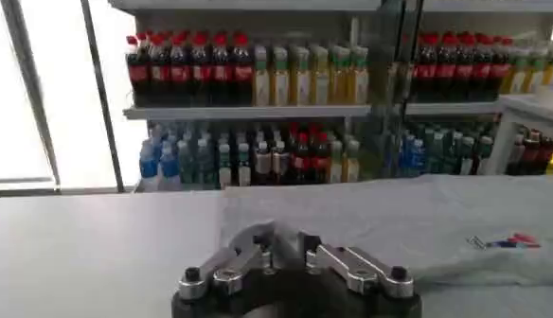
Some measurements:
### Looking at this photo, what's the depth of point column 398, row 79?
approx. 1.047 metres

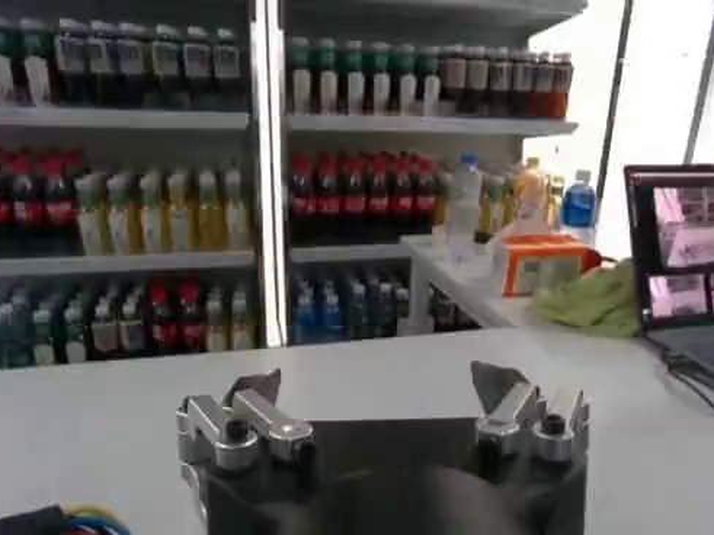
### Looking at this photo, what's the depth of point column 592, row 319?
approx. 0.679 metres

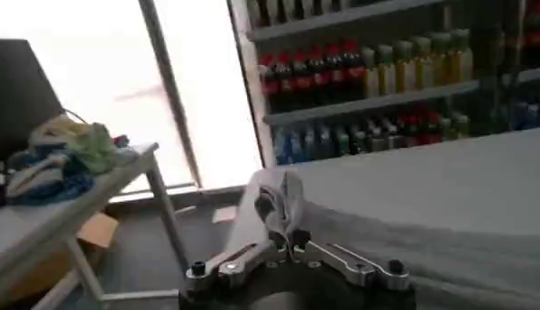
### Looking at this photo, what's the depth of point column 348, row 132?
approx. 1.421 metres

